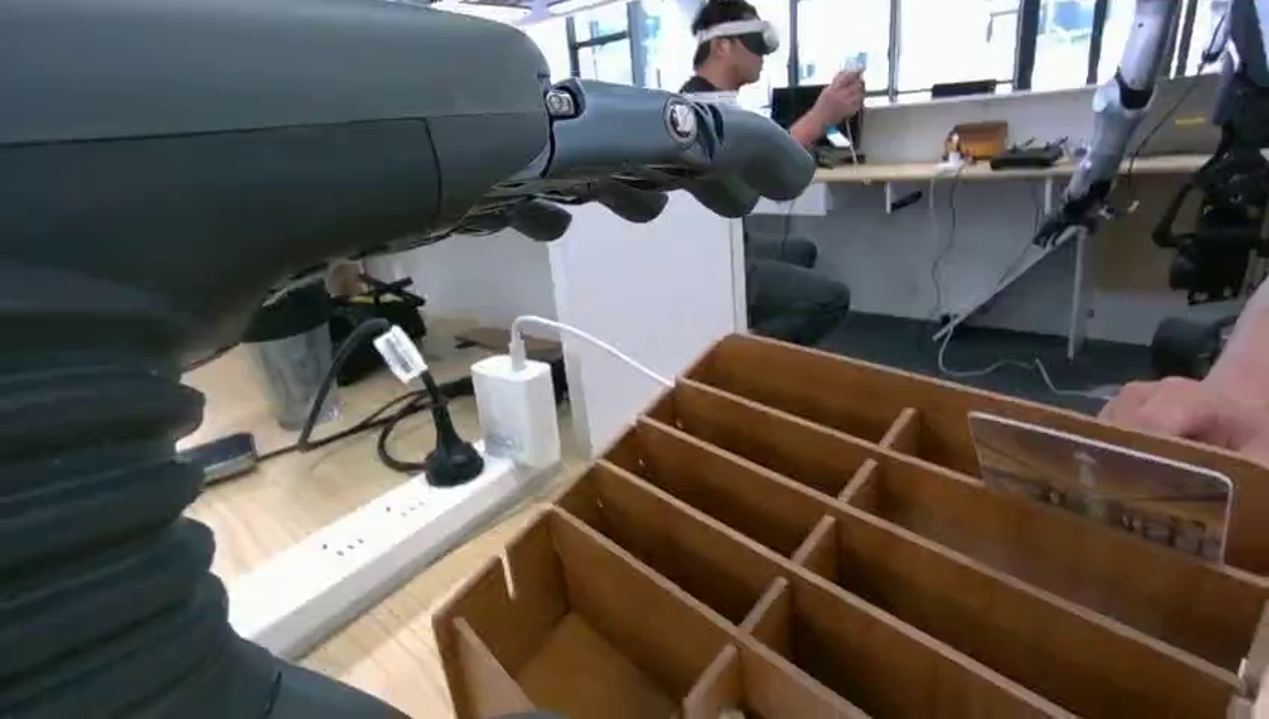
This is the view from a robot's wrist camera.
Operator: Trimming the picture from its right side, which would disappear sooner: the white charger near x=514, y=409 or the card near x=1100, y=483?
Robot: the card
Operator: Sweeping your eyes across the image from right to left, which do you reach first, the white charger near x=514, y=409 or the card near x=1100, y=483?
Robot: the card
